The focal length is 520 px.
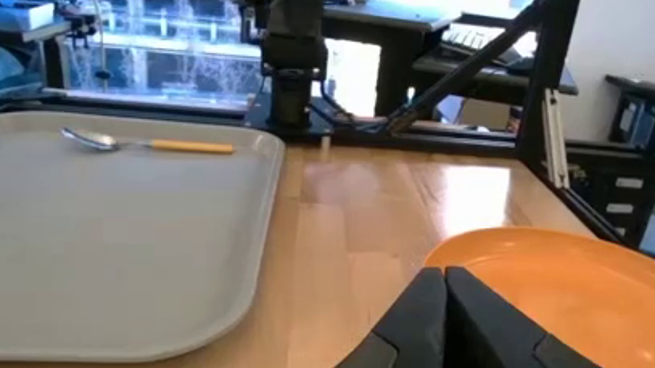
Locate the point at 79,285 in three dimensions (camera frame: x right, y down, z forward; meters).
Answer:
(-0.175, 0.073, 0.392)

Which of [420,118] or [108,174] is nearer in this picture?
[108,174]

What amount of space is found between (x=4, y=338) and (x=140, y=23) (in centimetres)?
281.1

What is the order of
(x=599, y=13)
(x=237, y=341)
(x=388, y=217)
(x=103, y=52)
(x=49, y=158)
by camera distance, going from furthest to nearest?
(x=103, y=52) → (x=599, y=13) → (x=49, y=158) → (x=388, y=217) → (x=237, y=341)

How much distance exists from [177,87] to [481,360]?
10.104 ft

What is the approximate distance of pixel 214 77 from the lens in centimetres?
298.4

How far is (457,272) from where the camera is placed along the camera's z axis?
0.099 m

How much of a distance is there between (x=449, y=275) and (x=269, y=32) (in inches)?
24.56

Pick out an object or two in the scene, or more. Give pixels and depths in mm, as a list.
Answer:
- spoon (142, 142): 676 mm

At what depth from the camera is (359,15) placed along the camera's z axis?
1.011 metres

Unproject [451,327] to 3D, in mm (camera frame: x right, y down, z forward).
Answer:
(21, 24, 84)

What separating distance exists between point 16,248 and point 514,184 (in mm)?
537

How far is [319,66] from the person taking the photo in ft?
2.320

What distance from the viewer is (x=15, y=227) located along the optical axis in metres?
0.463

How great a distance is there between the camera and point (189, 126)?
68.3 cm

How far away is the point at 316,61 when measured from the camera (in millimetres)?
698

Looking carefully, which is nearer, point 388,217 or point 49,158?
point 388,217

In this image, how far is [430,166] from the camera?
700 mm
